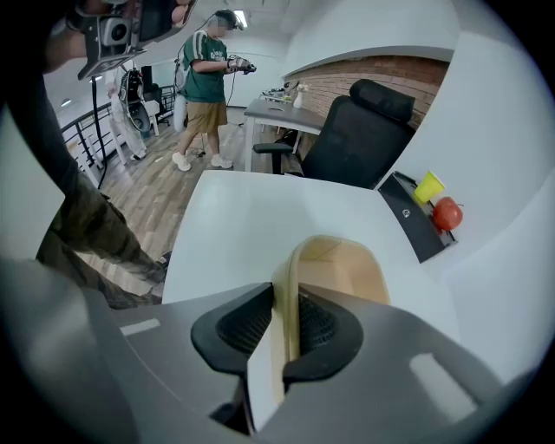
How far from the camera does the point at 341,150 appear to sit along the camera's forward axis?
641 millimetres

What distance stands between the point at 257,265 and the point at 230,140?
8.519ft

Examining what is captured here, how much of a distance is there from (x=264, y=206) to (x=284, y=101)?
2888 millimetres

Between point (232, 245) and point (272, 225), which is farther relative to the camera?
point (272, 225)

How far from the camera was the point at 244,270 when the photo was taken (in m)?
0.147

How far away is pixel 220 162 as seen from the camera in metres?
1.529

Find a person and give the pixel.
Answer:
(208, 78)

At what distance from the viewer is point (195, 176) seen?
4.362 feet

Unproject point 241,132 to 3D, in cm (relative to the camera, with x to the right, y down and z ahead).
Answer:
(-79.8, -182.9, 240.7)

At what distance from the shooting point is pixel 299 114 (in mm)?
1009

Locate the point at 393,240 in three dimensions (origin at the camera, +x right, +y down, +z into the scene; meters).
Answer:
(0.243, 0.046, 0.225)

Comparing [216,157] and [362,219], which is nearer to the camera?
[362,219]

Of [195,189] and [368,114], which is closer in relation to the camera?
[195,189]

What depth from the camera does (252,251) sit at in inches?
6.43

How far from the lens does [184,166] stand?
4.367 feet

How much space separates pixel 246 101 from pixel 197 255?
5378 millimetres

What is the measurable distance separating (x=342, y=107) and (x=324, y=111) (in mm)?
848

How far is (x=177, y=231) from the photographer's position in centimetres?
90.0
